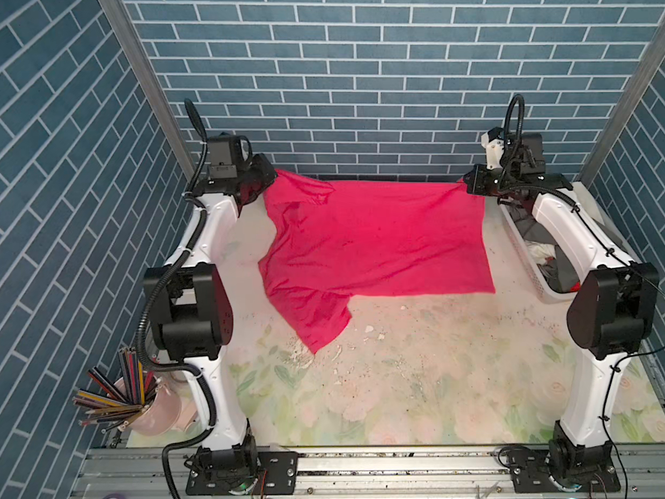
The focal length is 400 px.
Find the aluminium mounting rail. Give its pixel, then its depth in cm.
(650, 472), 77.0 cm
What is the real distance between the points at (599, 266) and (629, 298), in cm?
7.8
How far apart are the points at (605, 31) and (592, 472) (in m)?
0.91
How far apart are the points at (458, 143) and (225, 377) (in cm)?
81.9
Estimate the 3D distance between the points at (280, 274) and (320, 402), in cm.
33.0
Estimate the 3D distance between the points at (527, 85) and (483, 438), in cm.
82.5
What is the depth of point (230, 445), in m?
0.64
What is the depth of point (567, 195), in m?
0.66
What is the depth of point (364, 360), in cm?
89.8
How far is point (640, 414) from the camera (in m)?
0.83
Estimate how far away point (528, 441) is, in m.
0.80
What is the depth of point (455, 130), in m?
1.10
